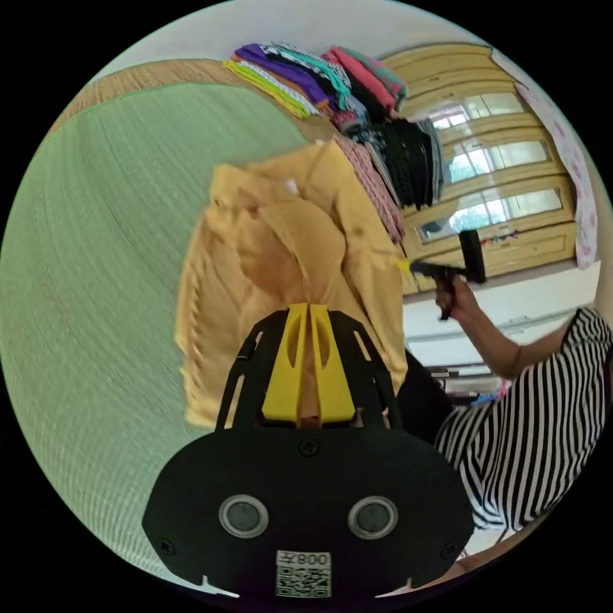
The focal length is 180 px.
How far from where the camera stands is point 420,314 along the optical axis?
4.393 feet

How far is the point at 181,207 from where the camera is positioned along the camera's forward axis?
11.4 cm

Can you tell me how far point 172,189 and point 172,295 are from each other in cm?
9.9

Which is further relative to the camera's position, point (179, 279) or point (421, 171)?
point (421, 171)

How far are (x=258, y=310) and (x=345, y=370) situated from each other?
0.304 feet

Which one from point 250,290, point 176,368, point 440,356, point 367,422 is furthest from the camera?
point 440,356

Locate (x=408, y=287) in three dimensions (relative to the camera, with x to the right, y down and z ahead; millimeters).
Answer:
(793, -191, 1284)

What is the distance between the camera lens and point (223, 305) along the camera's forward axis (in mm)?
132

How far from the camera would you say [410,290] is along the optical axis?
129.1cm

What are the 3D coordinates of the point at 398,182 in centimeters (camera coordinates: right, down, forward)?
(32.1, -45.7, 49.2)

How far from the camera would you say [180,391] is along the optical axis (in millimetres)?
102

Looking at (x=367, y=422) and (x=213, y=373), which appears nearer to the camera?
(x=367, y=422)

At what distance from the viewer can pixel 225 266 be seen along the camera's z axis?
0.14m

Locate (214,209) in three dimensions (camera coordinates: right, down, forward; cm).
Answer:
(-8.4, -9.2, 13.2)

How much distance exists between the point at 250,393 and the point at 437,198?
2.566 ft

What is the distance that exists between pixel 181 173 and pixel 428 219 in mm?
1199

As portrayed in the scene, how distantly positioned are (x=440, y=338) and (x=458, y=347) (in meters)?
0.25

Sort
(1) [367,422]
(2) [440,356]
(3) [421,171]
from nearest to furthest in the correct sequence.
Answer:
1. (1) [367,422]
2. (3) [421,171]
3. (2) [440,356]

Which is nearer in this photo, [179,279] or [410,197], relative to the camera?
[179,279]

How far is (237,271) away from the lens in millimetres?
140

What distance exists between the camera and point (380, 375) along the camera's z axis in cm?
7.5

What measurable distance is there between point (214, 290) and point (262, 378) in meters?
0.09

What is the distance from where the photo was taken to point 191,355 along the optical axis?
0.11m
